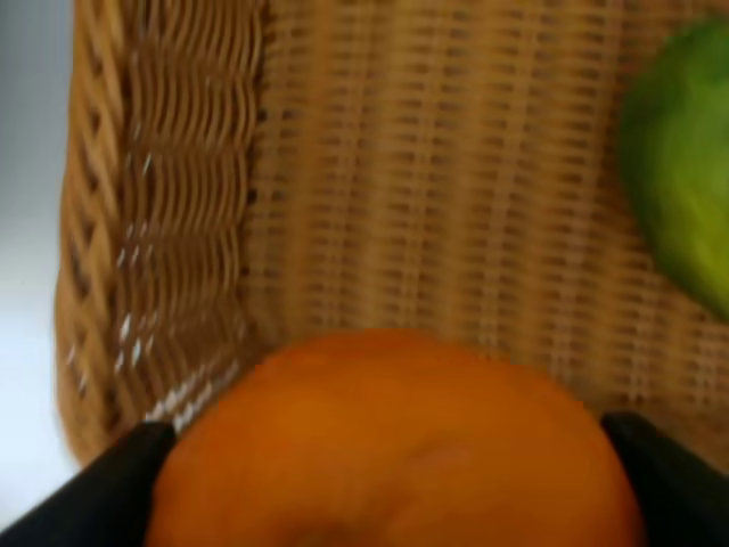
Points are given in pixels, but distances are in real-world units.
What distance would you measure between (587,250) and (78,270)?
14.7 cm

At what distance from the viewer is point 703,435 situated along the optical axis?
0.703ft

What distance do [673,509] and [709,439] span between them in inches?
5.16

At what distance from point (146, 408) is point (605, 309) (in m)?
0.140

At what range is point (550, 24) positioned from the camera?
8.20 inches

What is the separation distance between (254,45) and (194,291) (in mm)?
77

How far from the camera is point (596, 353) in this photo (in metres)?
0.218

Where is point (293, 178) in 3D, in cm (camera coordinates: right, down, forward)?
(-2.2, -3.2, 21.8)

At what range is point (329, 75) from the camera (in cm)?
21.4

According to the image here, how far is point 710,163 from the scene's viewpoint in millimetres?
165

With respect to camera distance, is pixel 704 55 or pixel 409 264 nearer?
pixel 704 55

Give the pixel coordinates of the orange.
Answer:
(387,446)

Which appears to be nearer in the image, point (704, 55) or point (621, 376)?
point (704, 55)

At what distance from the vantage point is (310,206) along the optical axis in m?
0.219

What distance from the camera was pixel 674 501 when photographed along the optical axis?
0.099m

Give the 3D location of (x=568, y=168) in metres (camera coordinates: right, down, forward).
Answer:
(0.064, -0.034, 0.213)

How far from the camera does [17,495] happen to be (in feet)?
0.855
